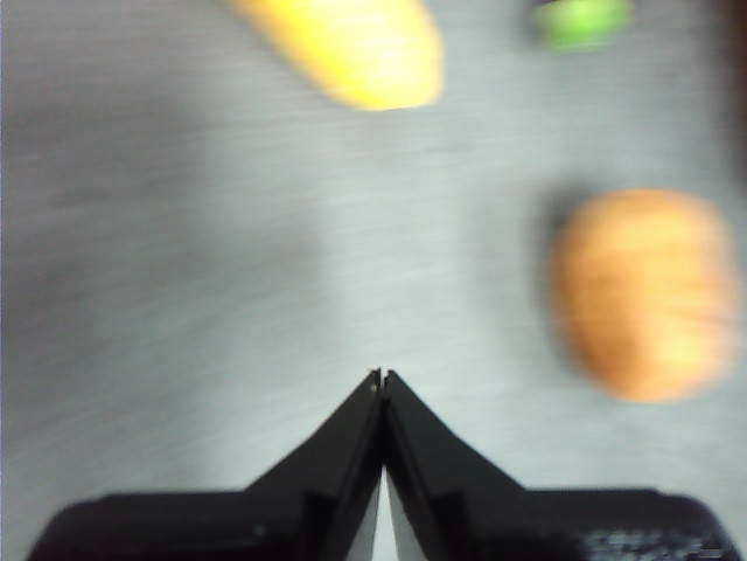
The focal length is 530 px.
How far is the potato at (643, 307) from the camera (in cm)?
22.5
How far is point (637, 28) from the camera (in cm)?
29.2
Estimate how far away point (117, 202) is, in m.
0.184
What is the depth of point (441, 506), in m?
0.066
